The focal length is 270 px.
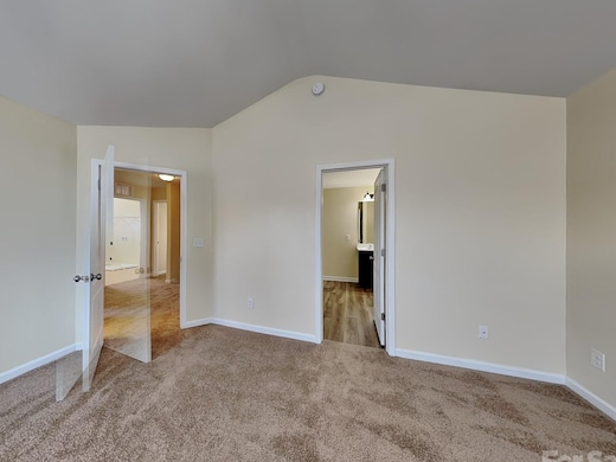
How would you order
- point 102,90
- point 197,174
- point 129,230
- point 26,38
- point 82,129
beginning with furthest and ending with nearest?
point 129,230, point 197,174, point 82,129, point 102,90, point 26,38

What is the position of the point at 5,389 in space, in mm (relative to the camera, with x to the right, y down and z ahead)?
(-2358, 1230, 1869)

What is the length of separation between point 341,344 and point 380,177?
194cm

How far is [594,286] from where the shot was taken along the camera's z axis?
211 centimetres

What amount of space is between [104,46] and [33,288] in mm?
2130

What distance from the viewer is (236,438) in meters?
1.54

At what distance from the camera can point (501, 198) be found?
8.17ft

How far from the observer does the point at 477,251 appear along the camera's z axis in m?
2.55

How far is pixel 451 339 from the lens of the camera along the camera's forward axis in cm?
261

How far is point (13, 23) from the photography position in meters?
1.49

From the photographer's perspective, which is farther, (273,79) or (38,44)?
(273,79)

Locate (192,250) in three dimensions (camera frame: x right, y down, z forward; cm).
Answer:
(-150, 25, 332)

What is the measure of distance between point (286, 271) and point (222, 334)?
3.53ft

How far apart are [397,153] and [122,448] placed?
307 centimetres

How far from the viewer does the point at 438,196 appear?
2653mm

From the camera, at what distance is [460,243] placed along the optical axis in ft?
8.51

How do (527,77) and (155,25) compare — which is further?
(527,77)

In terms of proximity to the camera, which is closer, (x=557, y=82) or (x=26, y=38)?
(x=26, y=38)

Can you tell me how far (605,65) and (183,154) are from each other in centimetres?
373

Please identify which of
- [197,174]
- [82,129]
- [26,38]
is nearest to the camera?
[26,38]

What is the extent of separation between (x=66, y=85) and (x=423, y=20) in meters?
2.74

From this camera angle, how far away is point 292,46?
8.03 ft

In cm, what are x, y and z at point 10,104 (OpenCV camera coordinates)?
(-247, -104, 204)
